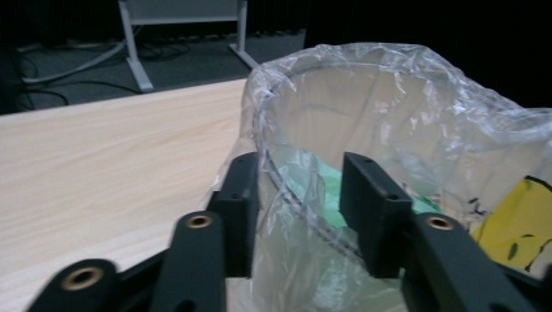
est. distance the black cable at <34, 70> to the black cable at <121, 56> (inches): 19.2
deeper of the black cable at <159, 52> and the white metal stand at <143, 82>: black cable
